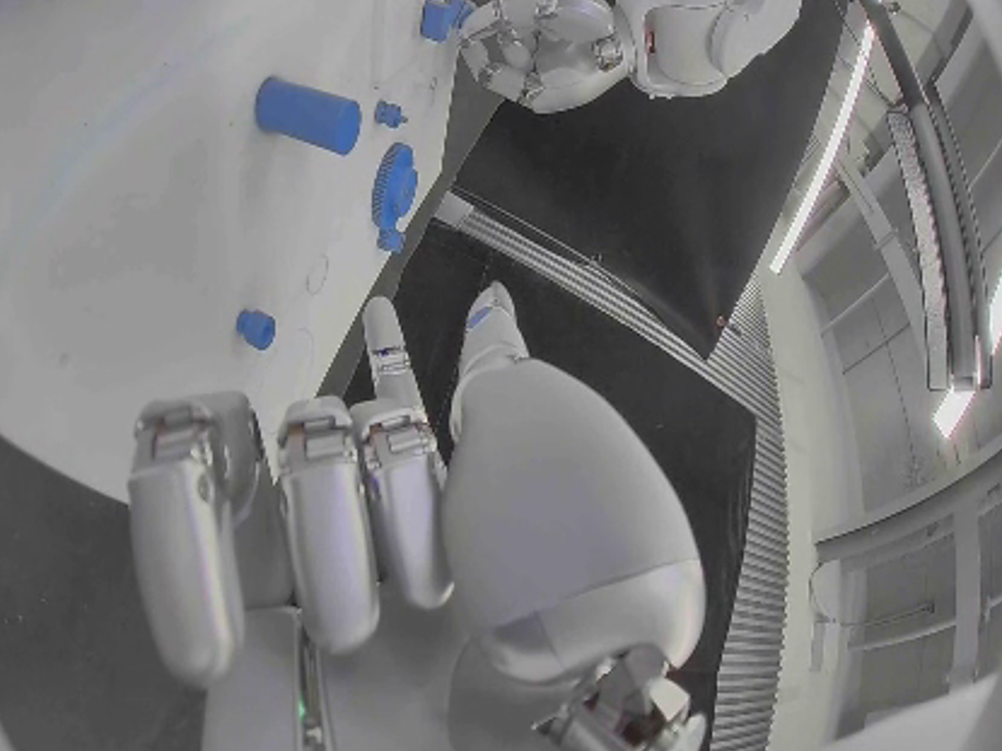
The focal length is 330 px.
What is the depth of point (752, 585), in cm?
86.2
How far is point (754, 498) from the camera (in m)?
0.999
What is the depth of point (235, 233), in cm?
10.3
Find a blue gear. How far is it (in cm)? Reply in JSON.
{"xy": [394, 194], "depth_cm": 24.6}
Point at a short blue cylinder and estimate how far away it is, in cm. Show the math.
Position in the image: (310, 112)
Edges: (300, 141), (314, 89)
Apparent span = √((314 − 300)² + (141 − 89)²) = 54 px
Actual span ≈ 1.5 cm
Depth = focal length × actual span / apparent span = 330 × 1.5 / 54 = 9.2 cm
